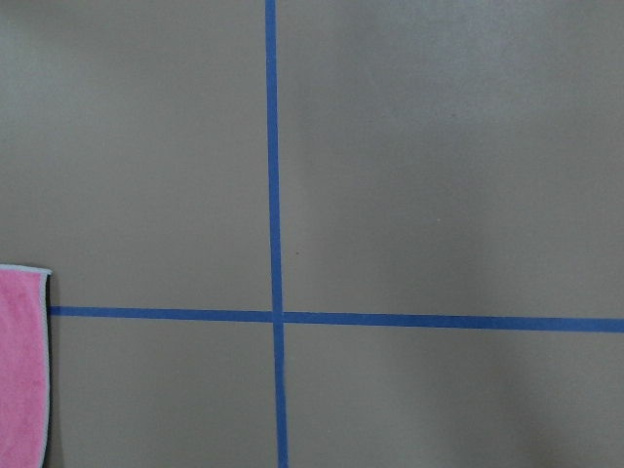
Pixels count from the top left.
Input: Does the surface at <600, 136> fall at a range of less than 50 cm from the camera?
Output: Yes.
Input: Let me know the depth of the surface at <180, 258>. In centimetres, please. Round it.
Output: Around 44 cm.
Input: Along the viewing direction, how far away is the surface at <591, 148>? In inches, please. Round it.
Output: Roughly 13 in.
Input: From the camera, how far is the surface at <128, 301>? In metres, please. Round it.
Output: It's roughly 0.45 m from the lens.
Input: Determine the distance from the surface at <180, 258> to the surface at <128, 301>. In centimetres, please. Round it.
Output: About 8 cm, straight-line.
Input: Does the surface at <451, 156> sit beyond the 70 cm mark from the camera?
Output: No.
